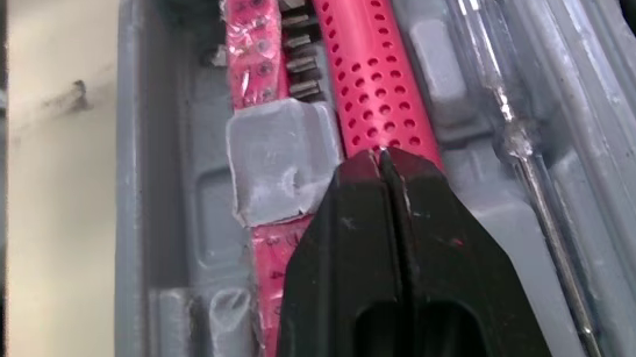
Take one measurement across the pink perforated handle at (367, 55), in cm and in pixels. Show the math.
Real size ≈ 2.0 cm
Edges: (329, 65), (403, 46)
Size in pixels = √((403 - 329)² + (65 - 46)²) = 76 px
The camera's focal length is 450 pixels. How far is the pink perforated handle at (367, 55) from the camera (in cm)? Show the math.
Distance = focal length × real size / size in pixels = 450 × 2.0 / 76 = 11.8 cm
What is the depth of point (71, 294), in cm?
11.9
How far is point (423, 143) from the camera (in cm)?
10.7
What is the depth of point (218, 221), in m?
0.117
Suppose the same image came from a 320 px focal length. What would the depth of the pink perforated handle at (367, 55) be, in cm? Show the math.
Distance = focal length × real size / size in pixels = 320 × 2.0 / 76 = 8.4 cm
